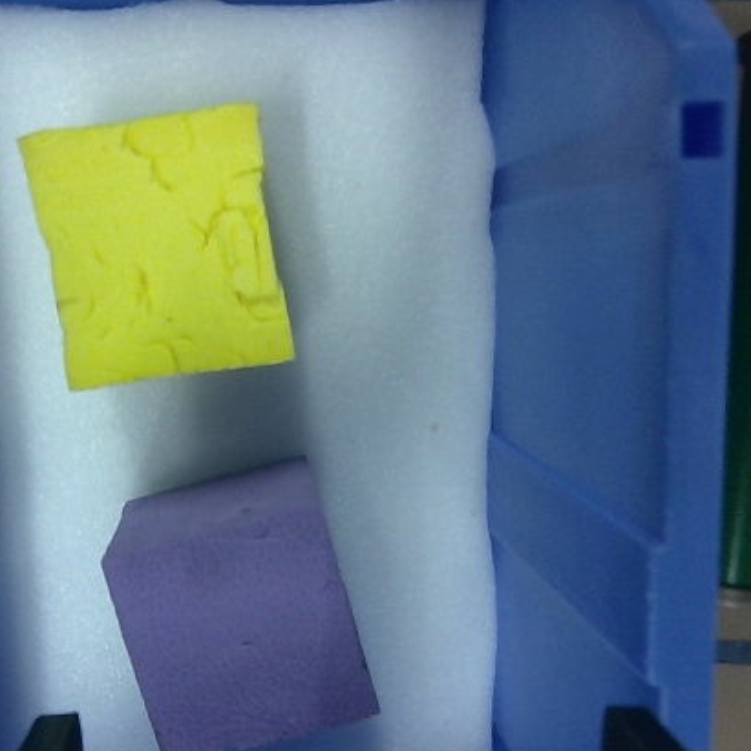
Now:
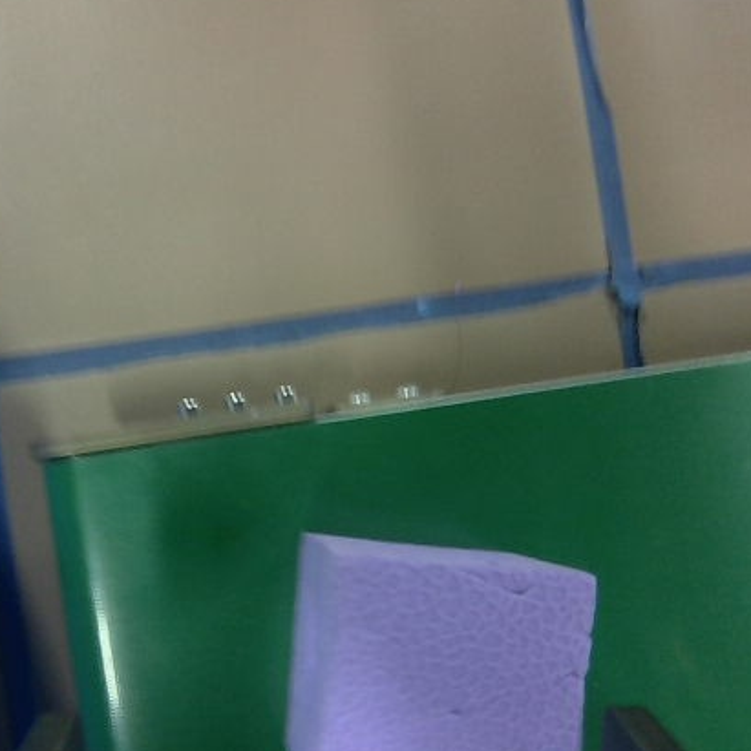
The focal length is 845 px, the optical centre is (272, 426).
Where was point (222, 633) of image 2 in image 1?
out of view
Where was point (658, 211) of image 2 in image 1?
out of view
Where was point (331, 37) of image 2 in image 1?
out of view
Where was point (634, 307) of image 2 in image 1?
out of view
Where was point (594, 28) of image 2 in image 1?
out of view
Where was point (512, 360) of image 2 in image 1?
out of view
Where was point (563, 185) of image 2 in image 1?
out of view
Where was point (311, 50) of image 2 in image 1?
out of view
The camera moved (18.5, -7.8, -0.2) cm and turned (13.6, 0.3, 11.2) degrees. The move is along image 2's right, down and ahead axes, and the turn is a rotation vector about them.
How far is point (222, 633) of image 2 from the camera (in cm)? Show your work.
Same point in image 1: out of view, so can't triangulate
Estimated depth ≈ 23.7 cm
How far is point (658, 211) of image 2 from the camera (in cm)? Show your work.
Same point in image 1: out of view, so can't triangulate
Estimated depth ≈ 31.7 cm
